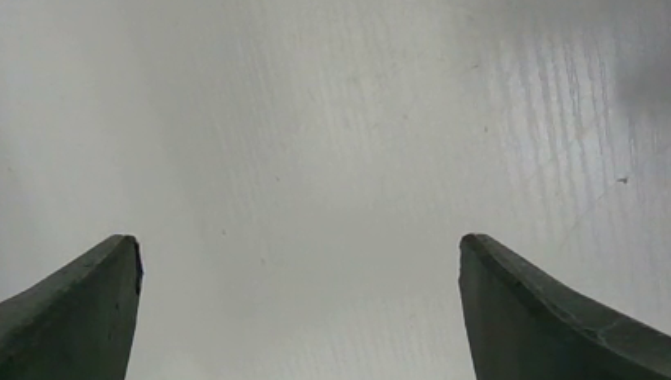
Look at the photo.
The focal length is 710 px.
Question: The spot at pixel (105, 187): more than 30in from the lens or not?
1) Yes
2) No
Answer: 2

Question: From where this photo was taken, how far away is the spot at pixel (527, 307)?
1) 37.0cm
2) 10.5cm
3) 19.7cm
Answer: 2

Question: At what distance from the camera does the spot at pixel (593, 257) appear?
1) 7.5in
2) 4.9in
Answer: 1

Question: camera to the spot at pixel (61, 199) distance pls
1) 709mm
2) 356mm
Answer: 2

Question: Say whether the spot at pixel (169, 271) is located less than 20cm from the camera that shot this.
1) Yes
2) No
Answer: 2

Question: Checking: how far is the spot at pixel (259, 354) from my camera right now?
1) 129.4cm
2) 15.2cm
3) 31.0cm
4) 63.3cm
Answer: 3

